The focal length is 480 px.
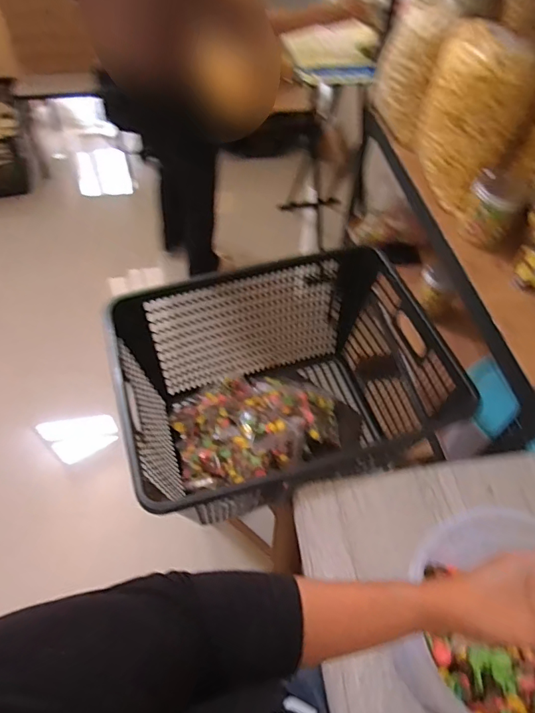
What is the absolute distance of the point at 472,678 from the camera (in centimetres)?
52.4

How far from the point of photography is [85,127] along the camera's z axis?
251.2 centimetres

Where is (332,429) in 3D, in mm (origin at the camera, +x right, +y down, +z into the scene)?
(145, 161, 1062)

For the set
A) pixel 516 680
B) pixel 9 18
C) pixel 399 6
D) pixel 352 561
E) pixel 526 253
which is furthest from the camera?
pixel 9 18

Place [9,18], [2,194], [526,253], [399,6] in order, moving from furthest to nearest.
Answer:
[2,194] > [9,18] > [399,6] > [526,253]

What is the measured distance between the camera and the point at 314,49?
49.43 inches

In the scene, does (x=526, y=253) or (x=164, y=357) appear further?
(x=164, y=357)

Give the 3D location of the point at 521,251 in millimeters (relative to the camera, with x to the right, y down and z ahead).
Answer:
(441, -182, 835)

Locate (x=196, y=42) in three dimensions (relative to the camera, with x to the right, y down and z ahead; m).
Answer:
(-0.205, -0.899, 1.378)

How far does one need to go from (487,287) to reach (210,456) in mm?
622

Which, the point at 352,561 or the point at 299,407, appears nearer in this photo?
the point at 352,561

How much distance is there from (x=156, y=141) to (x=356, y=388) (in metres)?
1.130

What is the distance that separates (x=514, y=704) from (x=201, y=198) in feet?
5.256

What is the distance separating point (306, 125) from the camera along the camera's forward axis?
2510 mm

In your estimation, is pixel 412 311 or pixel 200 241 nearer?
pixel 412 311

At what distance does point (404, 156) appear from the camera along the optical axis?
1066 mm

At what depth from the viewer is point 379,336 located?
1029 millimetres

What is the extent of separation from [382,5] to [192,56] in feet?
1.820

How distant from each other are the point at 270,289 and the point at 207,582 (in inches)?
26.76

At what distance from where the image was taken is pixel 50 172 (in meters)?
2.532

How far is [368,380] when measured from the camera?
1.067 metres

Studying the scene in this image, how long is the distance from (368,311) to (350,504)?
1.544 feet

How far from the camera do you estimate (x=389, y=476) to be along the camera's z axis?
2.430ft
